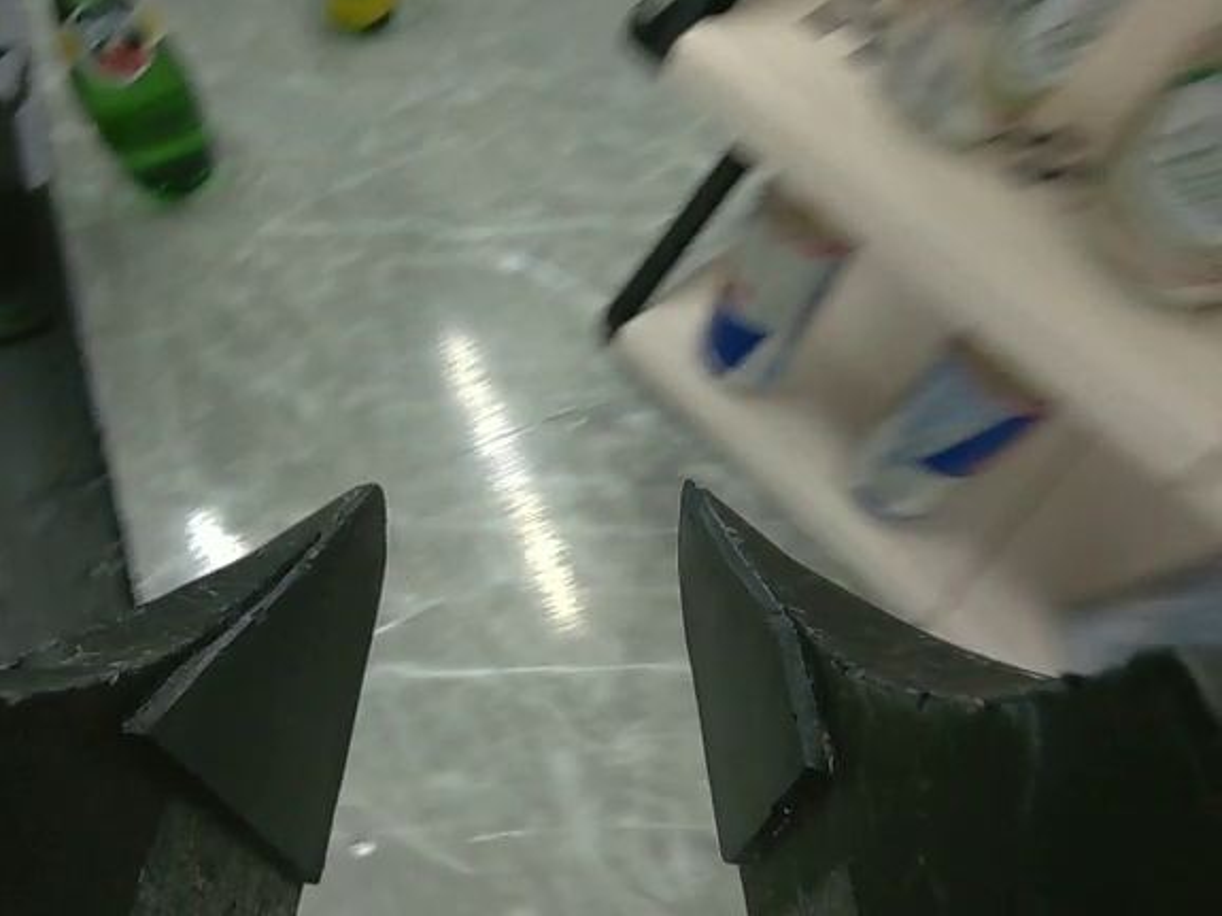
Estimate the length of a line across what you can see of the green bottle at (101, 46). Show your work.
Physical size ≈ 5.3 cm
Edge pixels: (69, 65), (154, 17)
Size in pixels = √((154 − 69)² + (65 − 17)²) = 98 px
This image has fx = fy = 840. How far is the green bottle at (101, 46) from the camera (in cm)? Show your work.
Distance = focal length × physical size / size in pixels = 840 × 5.3 / 98 = 45.4 cm
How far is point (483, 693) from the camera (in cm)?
42.4
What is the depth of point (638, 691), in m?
0.429
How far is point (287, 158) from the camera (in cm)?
57.4
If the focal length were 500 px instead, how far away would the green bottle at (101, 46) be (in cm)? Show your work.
Distance = focal length × physical size / size in pixels = 500 × 5.3 / 98 = 27.0 cm
